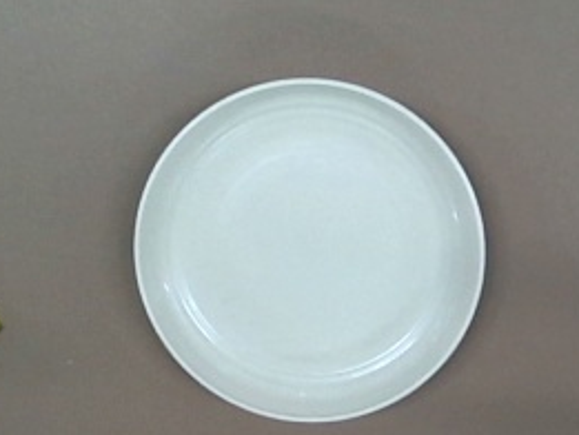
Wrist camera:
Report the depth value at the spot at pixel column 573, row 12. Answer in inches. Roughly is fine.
It's 19in away.
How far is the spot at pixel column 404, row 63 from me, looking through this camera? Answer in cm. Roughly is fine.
Roughly 49cm.
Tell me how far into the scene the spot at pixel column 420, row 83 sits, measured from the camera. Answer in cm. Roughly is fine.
About 49cm.
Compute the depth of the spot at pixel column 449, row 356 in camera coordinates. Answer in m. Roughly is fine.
Around 0.49m.
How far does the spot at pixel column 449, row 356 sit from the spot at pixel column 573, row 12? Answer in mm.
Close to 204mm.
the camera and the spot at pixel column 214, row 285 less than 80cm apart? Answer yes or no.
Yes.
